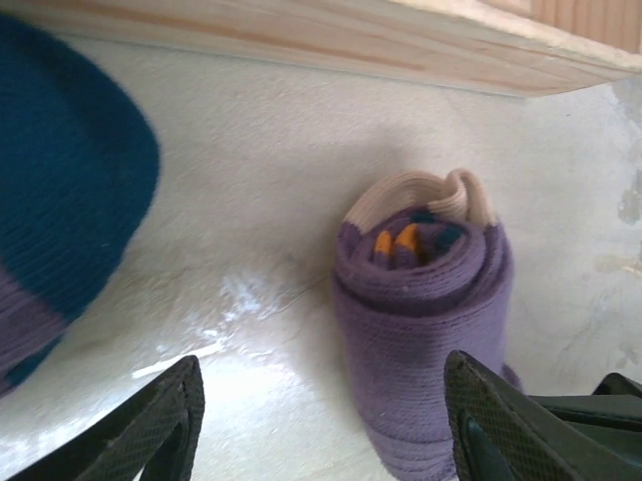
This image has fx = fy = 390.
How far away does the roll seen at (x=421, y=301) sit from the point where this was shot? roughly 11.1 cm
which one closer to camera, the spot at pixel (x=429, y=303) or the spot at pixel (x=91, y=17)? the spot at pixel (x=91, y=17)
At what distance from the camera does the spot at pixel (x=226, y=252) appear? roughly 12.5 cm
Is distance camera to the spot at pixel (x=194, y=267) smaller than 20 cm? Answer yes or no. yes
